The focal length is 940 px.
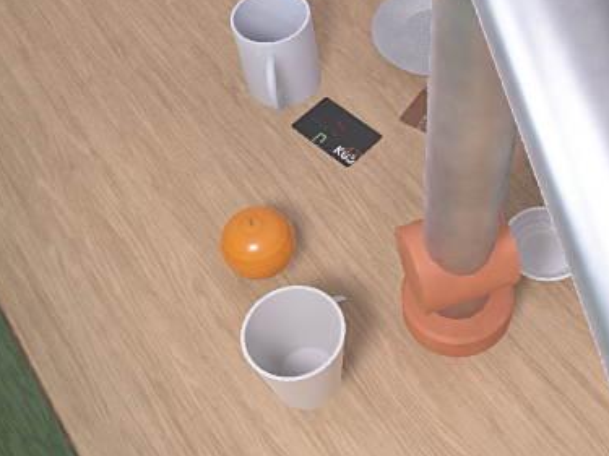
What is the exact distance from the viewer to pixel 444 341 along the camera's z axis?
80.2 cm

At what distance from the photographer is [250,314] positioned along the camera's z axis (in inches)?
30.63

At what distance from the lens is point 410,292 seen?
0.828 meters

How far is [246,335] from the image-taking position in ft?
2.532

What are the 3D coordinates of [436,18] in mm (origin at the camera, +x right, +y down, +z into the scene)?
(67, -107, 471)

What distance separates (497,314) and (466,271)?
0.092m

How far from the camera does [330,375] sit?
2.525 feet

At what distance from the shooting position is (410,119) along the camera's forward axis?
38.52 inches

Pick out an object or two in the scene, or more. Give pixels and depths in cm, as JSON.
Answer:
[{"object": "card", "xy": [336, 132], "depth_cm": 98.2}, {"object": "mug", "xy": [280, 57], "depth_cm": 94.8}, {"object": "cup", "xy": [296, 344], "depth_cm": 84.3}]

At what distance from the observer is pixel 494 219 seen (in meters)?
0.664

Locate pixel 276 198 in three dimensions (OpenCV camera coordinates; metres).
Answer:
(-0.027, -0.029, 0.947)

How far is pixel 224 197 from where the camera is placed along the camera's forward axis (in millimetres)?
957

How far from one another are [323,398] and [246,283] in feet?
0.487

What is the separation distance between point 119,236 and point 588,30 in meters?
0.668
